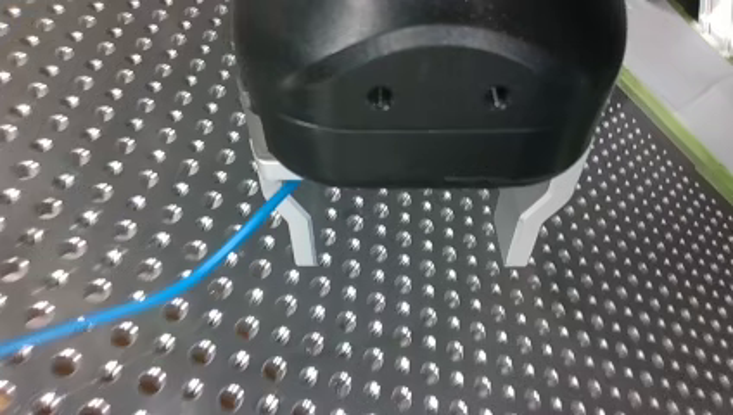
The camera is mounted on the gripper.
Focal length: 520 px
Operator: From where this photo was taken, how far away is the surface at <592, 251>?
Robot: Around 0.349 meters.
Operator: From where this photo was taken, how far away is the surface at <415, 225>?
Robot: Around 0.289 meters.
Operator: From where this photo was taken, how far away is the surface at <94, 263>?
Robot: Around 0.201 meters.
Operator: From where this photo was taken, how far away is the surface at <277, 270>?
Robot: Around 0.235 meters.
